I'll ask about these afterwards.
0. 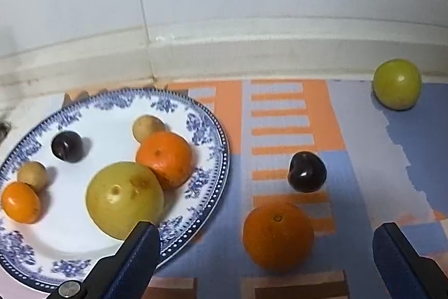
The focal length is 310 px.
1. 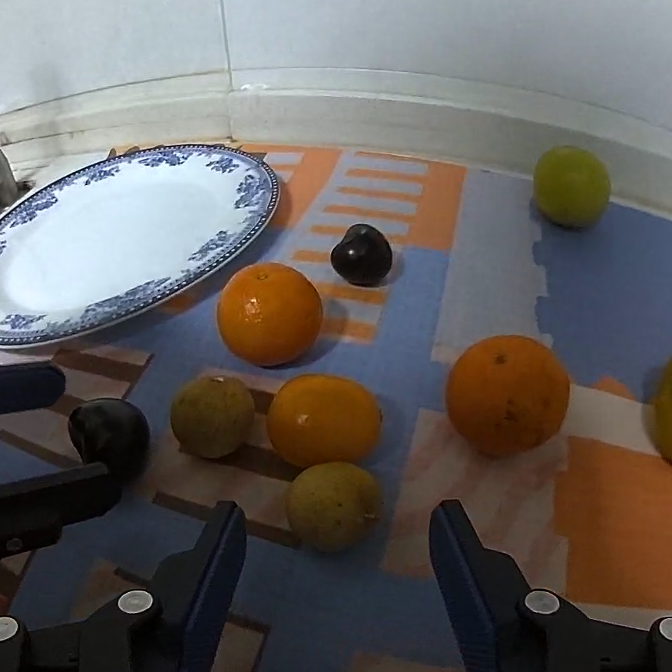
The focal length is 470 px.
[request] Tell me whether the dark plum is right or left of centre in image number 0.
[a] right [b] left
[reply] [a]
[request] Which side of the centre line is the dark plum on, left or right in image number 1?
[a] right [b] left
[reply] [b]
